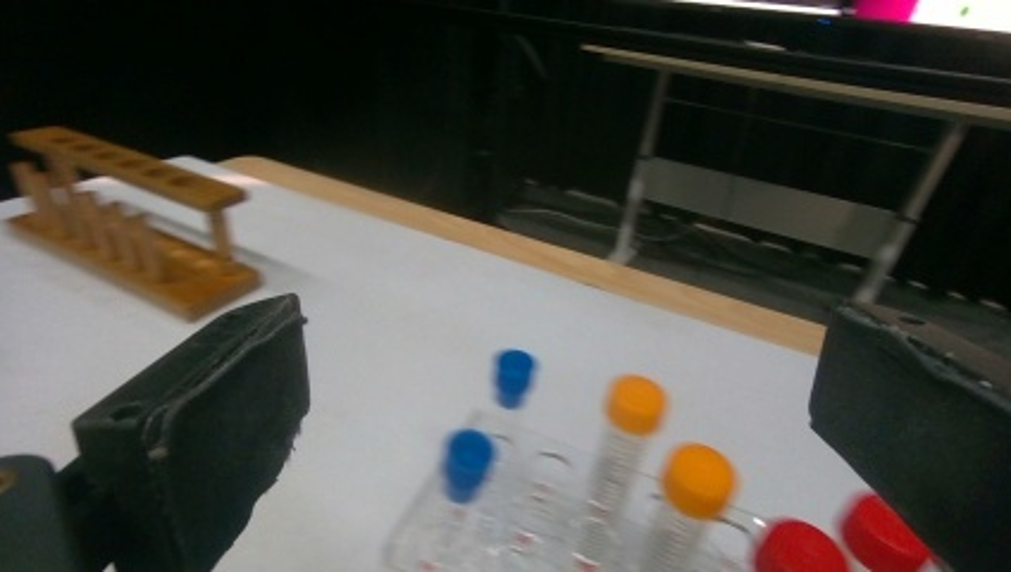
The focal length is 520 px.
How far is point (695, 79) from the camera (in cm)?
172.5
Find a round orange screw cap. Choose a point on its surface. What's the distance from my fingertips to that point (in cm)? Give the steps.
Where the fingertips would meet: pixel (545, 315), depth ≈ 11.2 cm
Round orange screw cap: pixel (637, 399), depth ≈ 18.0 cm
Forward = object depth - fingertip depth = 18.0 - 11.2 = 6.8 cm
Right of the fingertips ≈ 3.7 cm
Down from the fingertips ≈ 3.3 cm
Distance = sqrt(forward^2 + right^2 + down^2) = sqrt(6.8^2 + 3.7^2 + 3.3^2) = 8.4 cm
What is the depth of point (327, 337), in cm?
38.4
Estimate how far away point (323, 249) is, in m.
0.495
